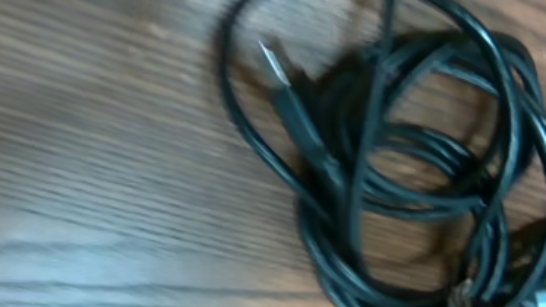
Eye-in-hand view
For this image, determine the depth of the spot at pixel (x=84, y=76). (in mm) 161 millimeters.
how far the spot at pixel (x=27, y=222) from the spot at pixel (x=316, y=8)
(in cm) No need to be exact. 13 centimeters.
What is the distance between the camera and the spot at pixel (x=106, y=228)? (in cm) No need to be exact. 18 centimeters.
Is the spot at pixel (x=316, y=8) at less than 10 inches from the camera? Yep.
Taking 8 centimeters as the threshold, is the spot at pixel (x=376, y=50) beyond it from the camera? Yep.
